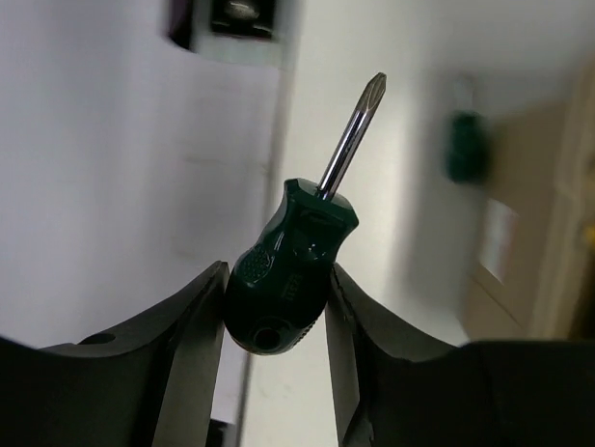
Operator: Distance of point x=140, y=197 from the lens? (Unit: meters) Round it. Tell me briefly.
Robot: Measured from the camera, point x=140, y=197 is 0.39 m away.
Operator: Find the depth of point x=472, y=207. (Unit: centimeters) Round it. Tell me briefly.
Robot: Measured from the camera, point x=472, y=207 is 35 cm away.
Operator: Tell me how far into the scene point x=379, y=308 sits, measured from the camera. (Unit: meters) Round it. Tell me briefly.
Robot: In camera coordinates, point x=379, y=308 has a depth of 0.10 m.
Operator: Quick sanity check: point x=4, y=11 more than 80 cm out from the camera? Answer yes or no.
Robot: No.
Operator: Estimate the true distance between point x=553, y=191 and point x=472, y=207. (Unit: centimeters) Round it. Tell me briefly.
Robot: Measured in 3D, the distance from point x=553, y=191 to point x=472, y=207 is 14 cm.
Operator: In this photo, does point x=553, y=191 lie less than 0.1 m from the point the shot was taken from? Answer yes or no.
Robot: No.
